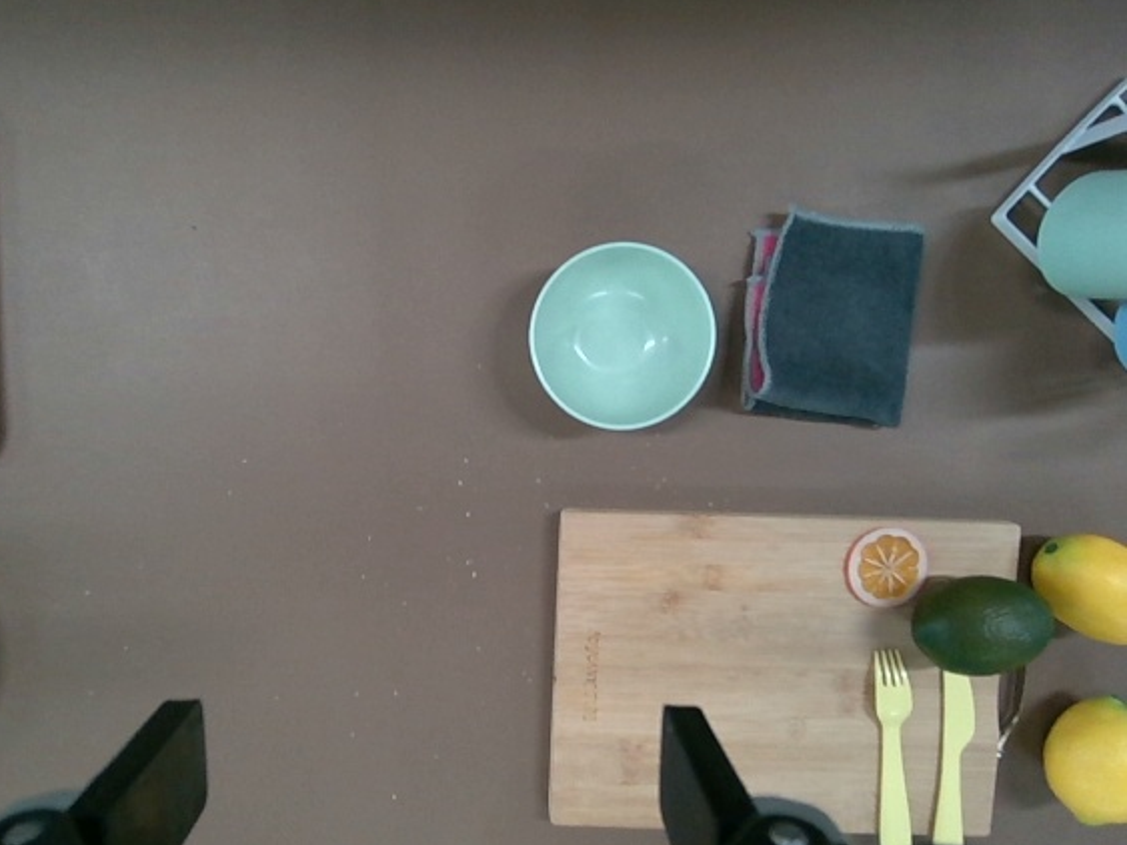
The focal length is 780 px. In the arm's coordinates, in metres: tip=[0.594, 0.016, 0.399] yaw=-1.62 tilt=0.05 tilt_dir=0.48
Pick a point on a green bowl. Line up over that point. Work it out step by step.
Green bowl: at (621, 319)
Where the gripper would land: (485, 484)
Offset right in the picture ≈ 0.094 m
Offset up in the picture ≈ 0.117 m
Picture right, in the arm's axes = (cos(yaw), sin(yaw)) = (cos(-1.62), sin(-1.62)) = (-0.049, -0.999)
Picture up, in the arm's axes = (-sin(yaw), cos(yaw)) = (0.999, -0.049)
Move = offset right · picture right + offset up · picture up = 0.094 · (-0.049, -0.999) + 0.117 · (0.999, -0.049) = (0.112, -0.100) m
Goal = tip + move = (0.594, 0.016) + (0.112, -0.100) = (0.706, -0.084) m
Distance to move = √(0.112² + (-0.100)²) = 0.150 m
Lined up already (within 0.02 m)? 0.150 ≥ 0.02, so no
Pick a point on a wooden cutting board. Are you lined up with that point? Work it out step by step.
Wooden cutting board: at (729, 617)
Where the gripper would land: (485, 484)
Offset right in the picture ≈ 0.175 m
Offset up in the picture ≈ -0.096 m
Picture right, in the arm's axes = (cos(yaw), sin(yaw)) = (cos(-1.62), sin(-1.62)) = (-0.049, -0.999)
Picture up, in the arm's axes = (-sin(yaw), cos(yaw)) = (0.999, -0.049)
Move = offset right · picture right + offset up · picture up = 0.175 · (-0.049, -0.999) + (-0.096) · (0.999, -0.049) = (-0.104, -0.170) m
Goal = tip + move = (0.594, 0.016) + (-0.104, -0.170) = (0.490, -0.154) m
Distance to move = √((-0.104)² + (-0.170)²) = 0.199 m
Lined up (within 0.02 m)? 0.199 ≥ 0.02, so no
